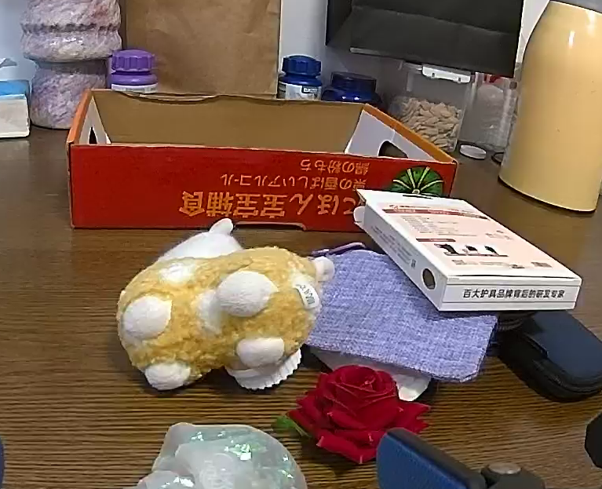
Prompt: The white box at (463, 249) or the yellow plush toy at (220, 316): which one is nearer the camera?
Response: yellow plush toy

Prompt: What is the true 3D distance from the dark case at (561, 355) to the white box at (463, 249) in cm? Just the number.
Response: 9.0

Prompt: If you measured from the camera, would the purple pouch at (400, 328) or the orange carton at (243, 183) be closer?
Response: purple pouch

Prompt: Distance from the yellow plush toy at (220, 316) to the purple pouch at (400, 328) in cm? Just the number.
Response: 10.1

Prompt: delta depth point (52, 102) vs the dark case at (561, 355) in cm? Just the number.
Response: 35.3

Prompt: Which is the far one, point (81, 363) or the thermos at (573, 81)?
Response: thermos at (573, 81)

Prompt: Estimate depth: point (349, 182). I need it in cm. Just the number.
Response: 47.7

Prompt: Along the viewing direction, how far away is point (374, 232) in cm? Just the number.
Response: 39.0

